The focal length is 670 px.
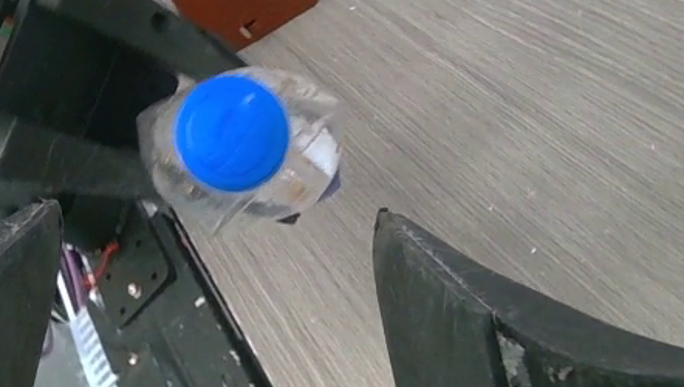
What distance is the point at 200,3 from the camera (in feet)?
1.697

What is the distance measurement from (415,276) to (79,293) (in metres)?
0.519

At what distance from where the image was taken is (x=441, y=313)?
107 mm

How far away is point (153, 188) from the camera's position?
0.810 ft

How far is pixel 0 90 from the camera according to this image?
21.0 centimetres

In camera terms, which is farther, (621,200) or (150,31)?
(621,200)

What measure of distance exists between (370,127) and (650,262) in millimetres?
189

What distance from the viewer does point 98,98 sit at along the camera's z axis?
249mm

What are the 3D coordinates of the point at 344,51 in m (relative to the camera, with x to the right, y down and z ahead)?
(0.001, -0.107, 0.505)

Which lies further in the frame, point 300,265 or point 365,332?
point 300,265

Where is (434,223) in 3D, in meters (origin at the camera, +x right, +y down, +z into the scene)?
(0.053, 0.017, 0.416)

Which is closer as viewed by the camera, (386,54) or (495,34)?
(495,34)

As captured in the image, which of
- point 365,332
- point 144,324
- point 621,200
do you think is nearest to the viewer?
point 621,200

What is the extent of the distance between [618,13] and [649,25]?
19mm

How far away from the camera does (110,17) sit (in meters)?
0.220

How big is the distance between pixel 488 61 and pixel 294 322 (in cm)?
20.7

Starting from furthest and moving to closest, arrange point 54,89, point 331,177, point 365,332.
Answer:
1. point 365,332
2. point 331,177
3. point 54,89

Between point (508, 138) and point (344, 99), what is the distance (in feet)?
0.418

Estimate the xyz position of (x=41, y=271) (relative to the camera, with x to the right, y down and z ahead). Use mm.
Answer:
(-61, 16, 130)

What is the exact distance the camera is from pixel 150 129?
0.741ft

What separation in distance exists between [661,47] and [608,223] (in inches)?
3.98

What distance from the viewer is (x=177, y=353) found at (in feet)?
1.586

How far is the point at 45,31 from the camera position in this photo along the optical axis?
0.713ft
